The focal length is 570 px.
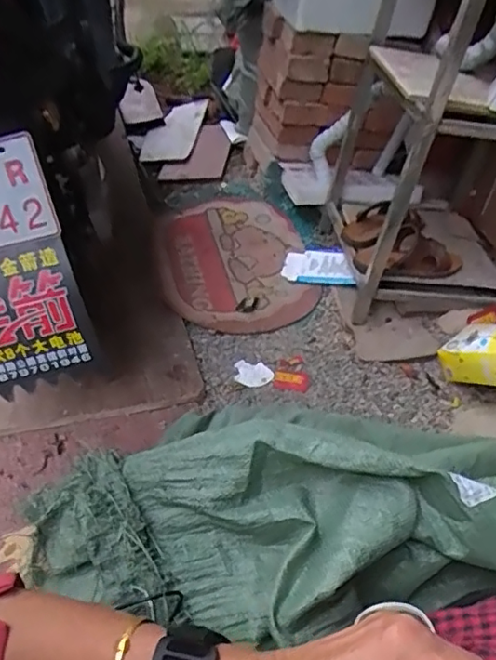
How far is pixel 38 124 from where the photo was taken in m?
0.969

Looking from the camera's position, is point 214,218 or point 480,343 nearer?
point 480,343

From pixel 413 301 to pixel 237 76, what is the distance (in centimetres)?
102.2

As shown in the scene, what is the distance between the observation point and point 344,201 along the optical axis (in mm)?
1503

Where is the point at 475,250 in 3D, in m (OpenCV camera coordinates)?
(0.500, -0.161, 1.331)

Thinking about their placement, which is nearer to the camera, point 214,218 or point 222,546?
point 222,546

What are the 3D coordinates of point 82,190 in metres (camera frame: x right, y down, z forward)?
(-0.311, -0.249, 1.117)

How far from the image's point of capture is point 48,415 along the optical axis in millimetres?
998

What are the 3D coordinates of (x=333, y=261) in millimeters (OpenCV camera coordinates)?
(199, -148, 1407)

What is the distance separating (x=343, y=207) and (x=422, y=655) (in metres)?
1.337

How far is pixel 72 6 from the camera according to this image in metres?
0.868

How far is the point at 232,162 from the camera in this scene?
1.772 meters

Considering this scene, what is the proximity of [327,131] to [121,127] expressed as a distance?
69.9 cm

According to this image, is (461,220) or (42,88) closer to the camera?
(42,88)

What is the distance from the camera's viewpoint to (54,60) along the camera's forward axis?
0.949 metres

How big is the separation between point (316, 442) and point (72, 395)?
2.025 ft

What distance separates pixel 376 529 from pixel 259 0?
1478mm

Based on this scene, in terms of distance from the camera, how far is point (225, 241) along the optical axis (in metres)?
1.499

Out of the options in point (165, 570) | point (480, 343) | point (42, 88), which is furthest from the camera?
point (480, 343)

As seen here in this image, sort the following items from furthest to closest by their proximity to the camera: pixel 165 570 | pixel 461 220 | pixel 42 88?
pixel 461 220 > pixel 42 88 > pixel 165 570

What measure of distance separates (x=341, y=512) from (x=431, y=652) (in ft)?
0.914

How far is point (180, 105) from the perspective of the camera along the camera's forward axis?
2025 millimetres

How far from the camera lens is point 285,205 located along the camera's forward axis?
62.20 inches
